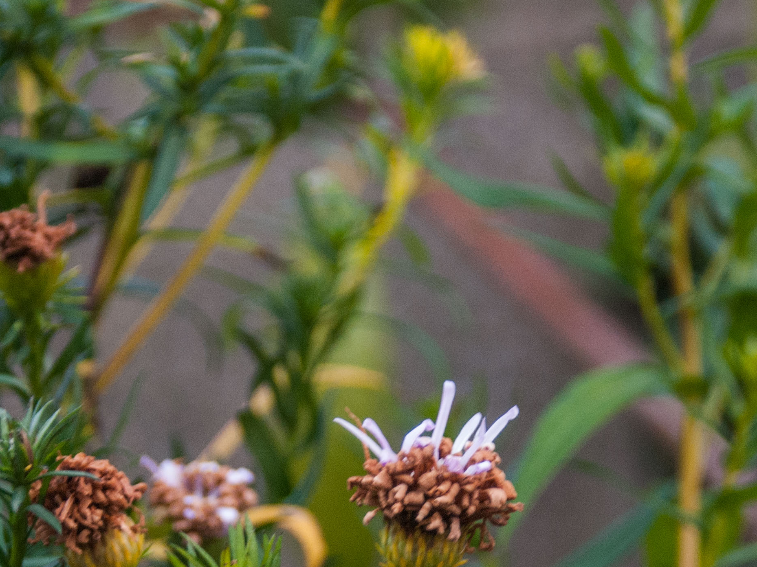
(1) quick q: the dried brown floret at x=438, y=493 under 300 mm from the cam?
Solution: Yes
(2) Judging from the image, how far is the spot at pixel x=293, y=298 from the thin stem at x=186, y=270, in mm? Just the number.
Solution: 21
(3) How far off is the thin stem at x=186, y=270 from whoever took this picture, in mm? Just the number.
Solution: 249
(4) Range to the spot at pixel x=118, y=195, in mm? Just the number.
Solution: 243
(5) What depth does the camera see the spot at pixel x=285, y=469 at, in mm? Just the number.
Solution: 236
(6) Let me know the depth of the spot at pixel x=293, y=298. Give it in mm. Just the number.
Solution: 241
